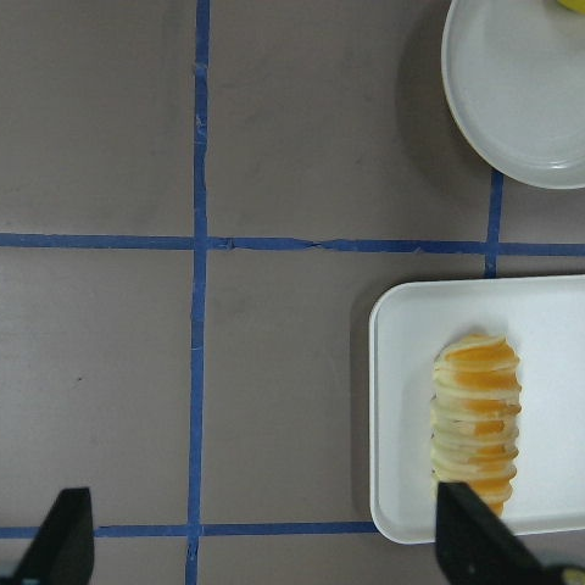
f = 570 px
1. For a student exercise: find the displacement, in the gripper frame, from the fingertips to the plate @ (550, 317).
right 26.2 centimeters, up 0.3 centimeters, forward 31.2 centimeters
